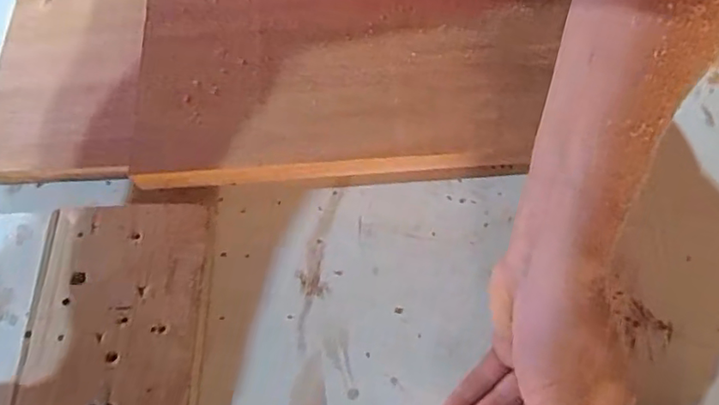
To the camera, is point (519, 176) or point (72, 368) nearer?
point (72, 368)

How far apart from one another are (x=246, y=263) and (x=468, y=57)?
0.679 feet

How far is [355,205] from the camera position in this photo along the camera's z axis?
395mm

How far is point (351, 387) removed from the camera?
0.354 m

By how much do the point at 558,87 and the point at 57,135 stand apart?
13.13 inches

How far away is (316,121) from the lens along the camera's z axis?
0.368 meters

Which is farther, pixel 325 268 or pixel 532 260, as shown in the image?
pixel 325 268

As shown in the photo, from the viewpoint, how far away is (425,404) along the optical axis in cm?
34.5

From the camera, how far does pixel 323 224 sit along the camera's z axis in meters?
0.392

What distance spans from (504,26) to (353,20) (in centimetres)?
10.8

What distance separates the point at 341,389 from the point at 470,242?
4.93 inches

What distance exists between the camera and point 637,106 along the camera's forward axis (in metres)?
0.265

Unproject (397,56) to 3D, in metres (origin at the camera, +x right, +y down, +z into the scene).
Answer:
(0.027, -0.101, 0.379)

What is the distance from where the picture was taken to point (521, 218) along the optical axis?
303 millimetres

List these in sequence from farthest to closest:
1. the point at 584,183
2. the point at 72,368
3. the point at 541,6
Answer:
the point at 541,6
the point at 72,368
the point at 584,183

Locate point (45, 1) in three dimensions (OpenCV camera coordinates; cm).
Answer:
(-23.9, -15.6, 44.6)

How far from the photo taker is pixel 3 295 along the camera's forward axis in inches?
15.46

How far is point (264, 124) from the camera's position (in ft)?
1.216

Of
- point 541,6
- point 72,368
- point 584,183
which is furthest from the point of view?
point 541,6

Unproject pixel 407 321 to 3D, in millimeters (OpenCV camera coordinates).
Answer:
(33, 76, 364)

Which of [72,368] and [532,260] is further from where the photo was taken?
[72,368]

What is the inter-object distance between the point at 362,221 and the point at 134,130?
6.34 inches

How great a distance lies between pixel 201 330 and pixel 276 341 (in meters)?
0.047
